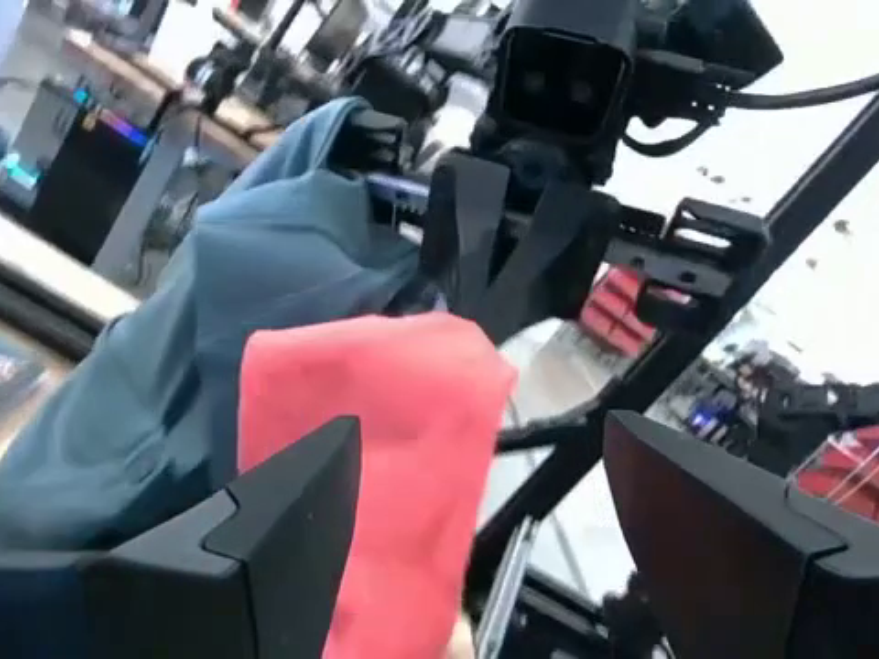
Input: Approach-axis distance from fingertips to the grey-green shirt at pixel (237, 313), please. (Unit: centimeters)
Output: Approximately 11.9 cm.
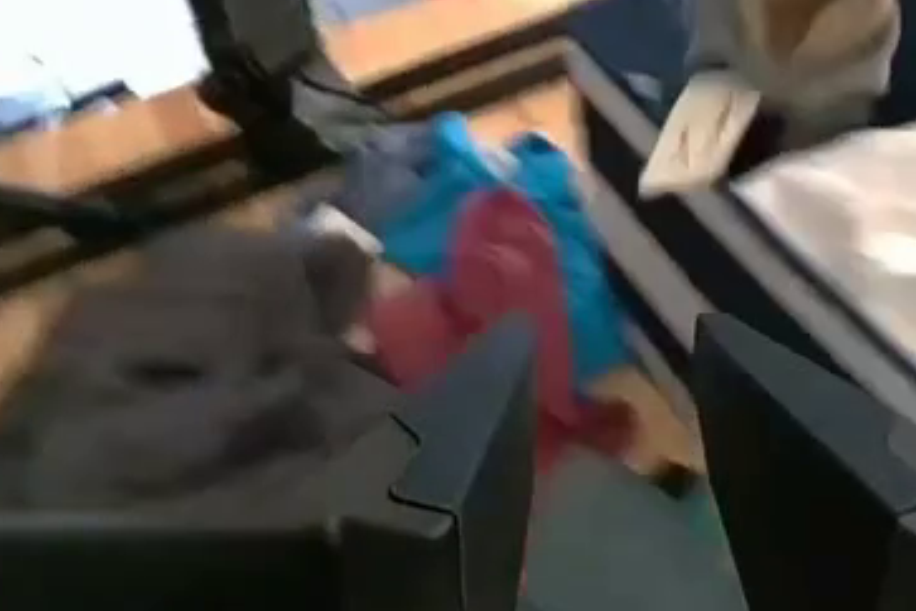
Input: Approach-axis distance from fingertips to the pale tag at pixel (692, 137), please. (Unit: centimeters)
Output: Approximately 16.0 cm.
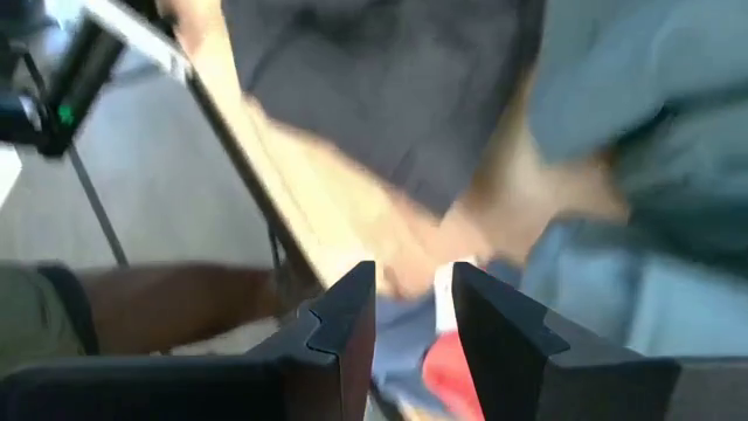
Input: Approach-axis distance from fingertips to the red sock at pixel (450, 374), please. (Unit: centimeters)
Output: Approximately 10.6 cm.
